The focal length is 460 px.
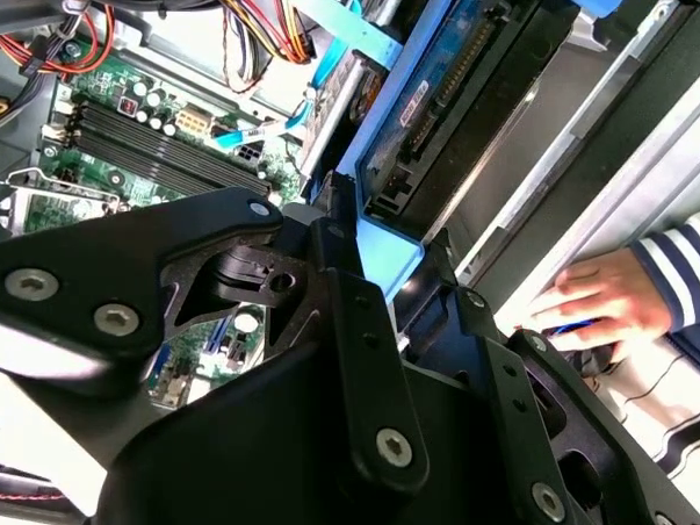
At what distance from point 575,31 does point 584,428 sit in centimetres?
14.7

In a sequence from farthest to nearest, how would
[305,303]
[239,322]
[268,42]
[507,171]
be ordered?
[239,322]
[268,42]
[507,171]
[305,303]

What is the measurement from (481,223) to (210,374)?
32.5cm

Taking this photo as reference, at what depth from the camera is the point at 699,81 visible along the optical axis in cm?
15.5

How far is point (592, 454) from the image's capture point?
96mm

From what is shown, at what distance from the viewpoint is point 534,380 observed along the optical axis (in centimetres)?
11.2

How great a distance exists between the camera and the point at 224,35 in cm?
28.7

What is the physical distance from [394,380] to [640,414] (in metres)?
0.446

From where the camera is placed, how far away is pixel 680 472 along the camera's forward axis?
38.0 cm

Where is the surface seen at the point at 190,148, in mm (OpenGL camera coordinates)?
(-108, 78, -312)

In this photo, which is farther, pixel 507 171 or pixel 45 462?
pixel 507 171

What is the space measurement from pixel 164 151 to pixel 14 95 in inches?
3.96

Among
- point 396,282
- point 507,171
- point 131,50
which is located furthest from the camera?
point 131,50

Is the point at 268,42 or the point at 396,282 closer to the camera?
the point at 396,282

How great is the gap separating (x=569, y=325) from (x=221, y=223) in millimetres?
397

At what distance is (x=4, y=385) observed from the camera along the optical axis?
6.2cm

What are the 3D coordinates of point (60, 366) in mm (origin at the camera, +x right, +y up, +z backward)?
(-39, -14, -61)

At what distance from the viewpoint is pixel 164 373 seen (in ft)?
1.352

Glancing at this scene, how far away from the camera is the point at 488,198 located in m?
0.210

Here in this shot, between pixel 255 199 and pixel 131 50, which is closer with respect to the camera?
pixel 255 199

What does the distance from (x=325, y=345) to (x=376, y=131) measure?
0.292ft

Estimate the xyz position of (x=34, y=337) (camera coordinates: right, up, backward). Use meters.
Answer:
(-0.041, -0.010, -0.059)

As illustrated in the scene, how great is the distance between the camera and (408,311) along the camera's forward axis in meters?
0.138
